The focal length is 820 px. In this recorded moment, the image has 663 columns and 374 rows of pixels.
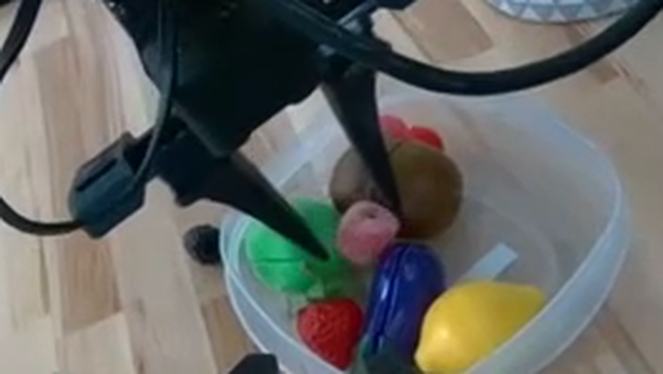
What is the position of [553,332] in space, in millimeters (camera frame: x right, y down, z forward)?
(90, 60, 337)

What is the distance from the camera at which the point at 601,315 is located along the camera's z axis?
1.241 feet

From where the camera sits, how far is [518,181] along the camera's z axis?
43.9 centimetres

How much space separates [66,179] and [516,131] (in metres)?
0.291

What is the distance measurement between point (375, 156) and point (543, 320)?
9.8 centimetres

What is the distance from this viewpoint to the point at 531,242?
414 millimetres

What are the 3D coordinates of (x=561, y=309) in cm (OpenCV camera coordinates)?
(9.2, 5.0, 33.4)

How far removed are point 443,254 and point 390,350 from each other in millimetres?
82

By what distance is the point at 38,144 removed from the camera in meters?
0.566

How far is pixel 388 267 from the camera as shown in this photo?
0.377 m

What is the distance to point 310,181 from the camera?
471mm

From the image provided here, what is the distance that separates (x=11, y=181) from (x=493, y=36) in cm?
33.3

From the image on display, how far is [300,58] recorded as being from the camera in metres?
0.320

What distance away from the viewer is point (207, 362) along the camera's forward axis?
41.5cm

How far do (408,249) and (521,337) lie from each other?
76 mm

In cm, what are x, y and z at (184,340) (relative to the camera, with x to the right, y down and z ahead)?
(-7.9, 8.2, 42.8)

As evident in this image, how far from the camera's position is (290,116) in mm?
521
